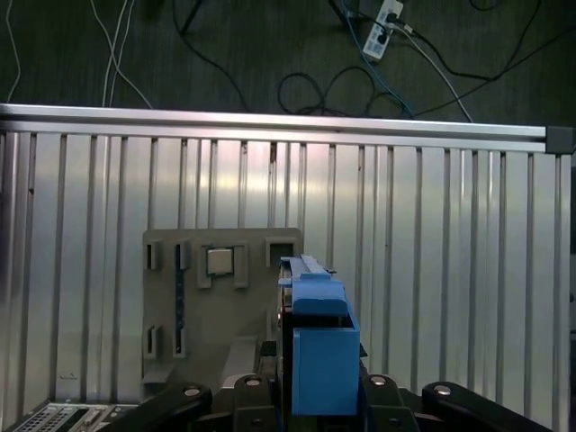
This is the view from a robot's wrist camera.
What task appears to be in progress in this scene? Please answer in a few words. Assembling parts on a grey board
Which of the grey holder near (180, 342) and the point at (413, 40) is at the greater distance from the camera? The farther one is the point at (413, 40).
Camera-wise, the spot near (319, 333) or the power strip near (382, 31), which is closer? Going with the spot near (319, 333).
Length of the straight line joining the grey holder near (180, 342) and the power strip near (382, 31)? Roughly is fine. ~1.33 m
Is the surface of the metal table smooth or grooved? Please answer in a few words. It is grooved
Is the point at (525, 133) more distant from the camera than 0.9 m? no
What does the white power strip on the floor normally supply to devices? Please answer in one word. Electricity
